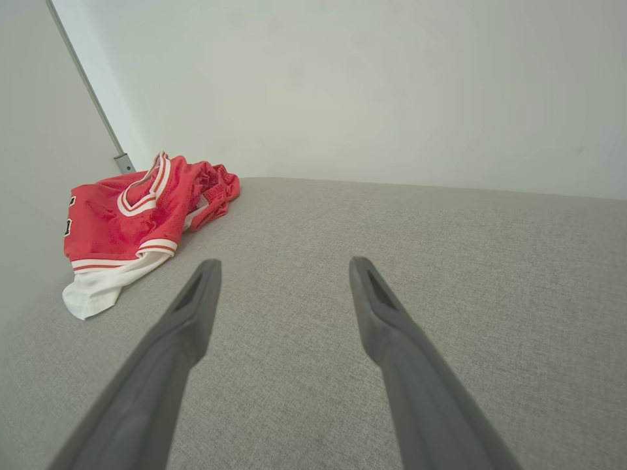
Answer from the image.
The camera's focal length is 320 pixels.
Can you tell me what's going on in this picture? A crumpled red garment with white trim lies on a grey surface near a pale wall, with two dark gripper fingers reaching in from the bottom.
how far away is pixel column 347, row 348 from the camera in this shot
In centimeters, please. 21.7 centimeters
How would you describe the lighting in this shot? Soft and fairly even
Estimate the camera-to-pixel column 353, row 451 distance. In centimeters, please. 16.6 centimeters
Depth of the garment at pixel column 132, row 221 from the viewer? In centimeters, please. 40.7 centimeters
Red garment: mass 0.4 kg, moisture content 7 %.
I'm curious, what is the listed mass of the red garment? The red garment's listed mass is 0.4 kg.
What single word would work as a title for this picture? Laundry
